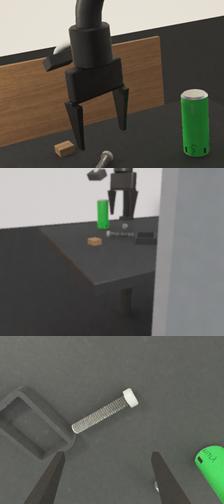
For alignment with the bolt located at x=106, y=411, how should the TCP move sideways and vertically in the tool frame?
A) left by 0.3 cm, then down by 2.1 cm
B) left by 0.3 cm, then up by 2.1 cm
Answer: B
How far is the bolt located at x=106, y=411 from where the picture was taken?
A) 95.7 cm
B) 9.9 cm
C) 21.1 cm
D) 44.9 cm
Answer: C
